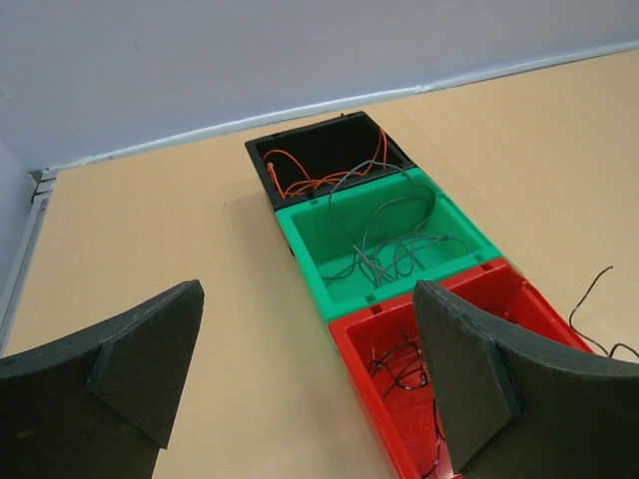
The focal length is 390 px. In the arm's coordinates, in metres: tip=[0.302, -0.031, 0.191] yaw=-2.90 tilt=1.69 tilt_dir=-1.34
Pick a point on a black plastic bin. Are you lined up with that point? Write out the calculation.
Black plastic bin: at (329, 147)
Where the gripper would land, going straight down: (337, 450)
Gap right in the picture: about 0.006 m (as if seen from straight overhead; perspective puts the point's pixel left of the landing spot)
Gap up in the picture: about 0.304 m
Picture right, in the arm's axes = (cos(yaw), sin(yaw)) = (cos(-2.90), sin(-2.90)) = (-0.971, -0.239)
Picture up, in the arm's axes = (-sin(yaw), cos(yaw)) = (0.239, -0.971)
Move = gap right * picture right + gap up * picture up = 0.006 * (-0.971, -0.239) + 0.304 * (0.239, -0.971) = (0.067, -0.297) m
Target = tip + move = (0.302, -0.031) + (0.067, -0.297) = (0.369, -0.328) m
Length of the move = sqrt(0.067^2 + (-0.297)^2) = 0.304 m
Lined up (within 0.02 m)? 0.304 >= 0.02, so no
